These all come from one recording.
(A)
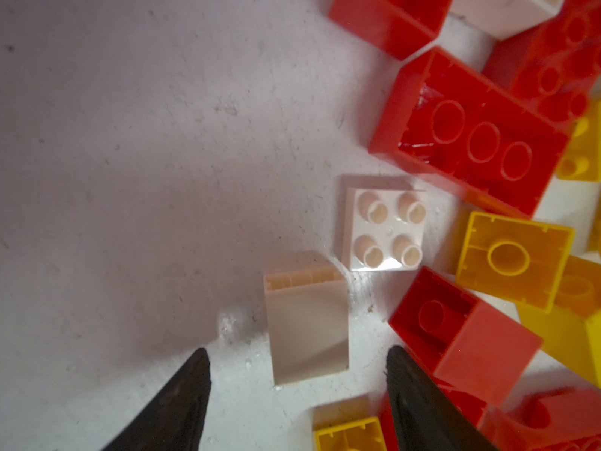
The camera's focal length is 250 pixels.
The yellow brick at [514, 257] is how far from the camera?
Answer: About 11 cm.
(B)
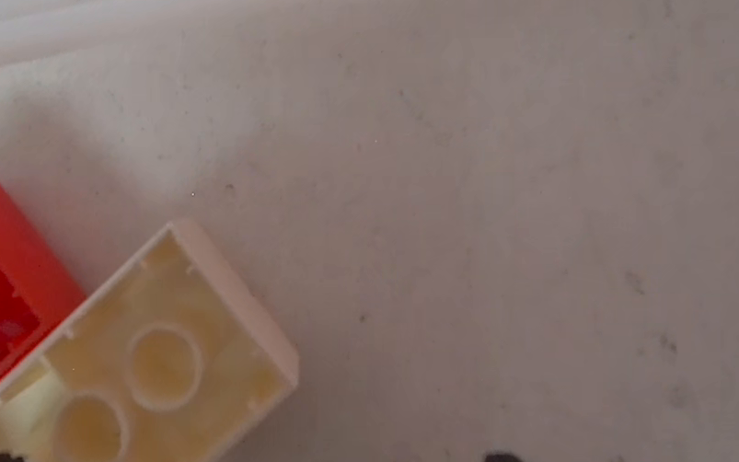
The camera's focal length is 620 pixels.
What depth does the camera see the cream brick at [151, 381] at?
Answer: About 10 cm.
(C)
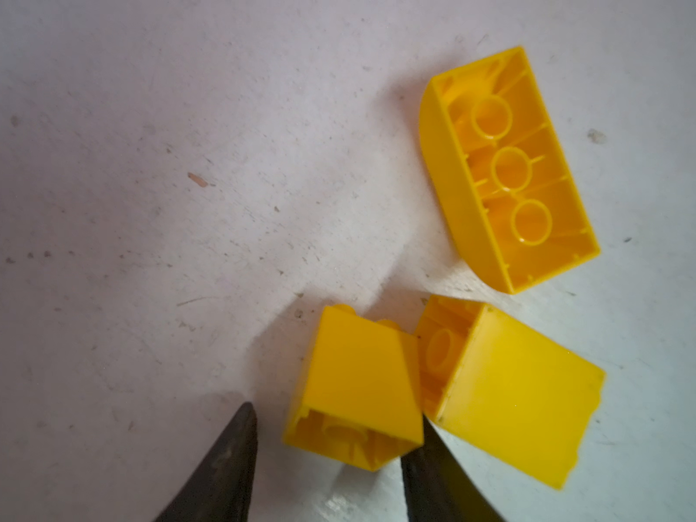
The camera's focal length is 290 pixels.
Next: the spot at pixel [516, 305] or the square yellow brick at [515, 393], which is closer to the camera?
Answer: The square yellow brick at [515, 393].
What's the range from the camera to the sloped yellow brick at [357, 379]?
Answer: About 8 cm.
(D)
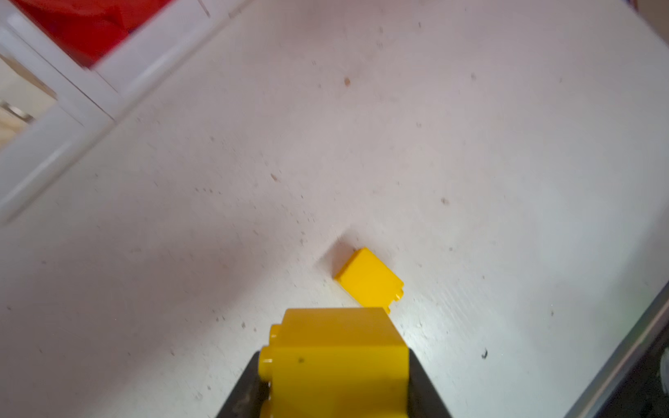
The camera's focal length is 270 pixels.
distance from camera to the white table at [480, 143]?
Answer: About 27 cm.
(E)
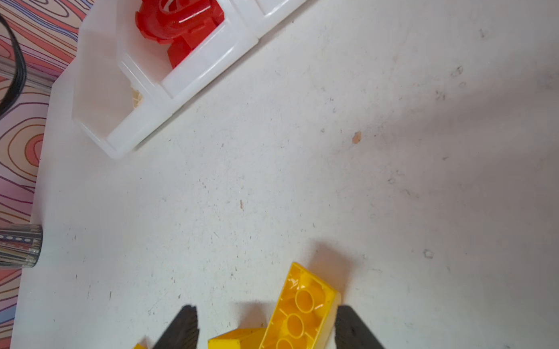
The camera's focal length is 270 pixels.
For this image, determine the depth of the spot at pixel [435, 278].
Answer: About 15 cm.
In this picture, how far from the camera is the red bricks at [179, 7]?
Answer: About 25 cm.
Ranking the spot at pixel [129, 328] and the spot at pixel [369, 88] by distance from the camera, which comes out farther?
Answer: The spot at pixel [129, 328].
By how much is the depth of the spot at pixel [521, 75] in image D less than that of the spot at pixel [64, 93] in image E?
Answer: 32 cm.
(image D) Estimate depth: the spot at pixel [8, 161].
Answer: About 17 cm.
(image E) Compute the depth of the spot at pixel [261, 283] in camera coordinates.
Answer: About 21 cm.
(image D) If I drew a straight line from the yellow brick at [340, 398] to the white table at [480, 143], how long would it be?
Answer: About 26 cm.
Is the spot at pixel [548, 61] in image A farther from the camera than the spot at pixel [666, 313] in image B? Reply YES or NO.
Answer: NO.
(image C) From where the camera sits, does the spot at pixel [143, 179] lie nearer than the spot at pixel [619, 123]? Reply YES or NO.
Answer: YES.
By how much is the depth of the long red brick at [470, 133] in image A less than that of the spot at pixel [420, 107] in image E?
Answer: 8 cm.
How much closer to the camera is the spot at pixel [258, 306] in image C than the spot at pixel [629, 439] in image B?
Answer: 3 cm.
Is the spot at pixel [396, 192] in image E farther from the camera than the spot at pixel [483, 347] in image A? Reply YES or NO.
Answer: YES.
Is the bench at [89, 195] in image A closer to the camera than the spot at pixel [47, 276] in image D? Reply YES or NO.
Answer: YES.
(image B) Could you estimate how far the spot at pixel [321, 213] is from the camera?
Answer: About 12 cm.
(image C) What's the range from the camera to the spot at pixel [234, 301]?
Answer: About 10 cm.
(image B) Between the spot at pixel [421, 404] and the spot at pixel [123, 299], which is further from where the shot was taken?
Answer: The spot at pixel [421, 404].
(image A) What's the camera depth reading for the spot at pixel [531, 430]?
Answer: About 13 cm.
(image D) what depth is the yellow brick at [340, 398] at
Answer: About 7 cm.
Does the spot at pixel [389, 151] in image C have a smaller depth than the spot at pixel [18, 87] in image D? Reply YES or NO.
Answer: YES.
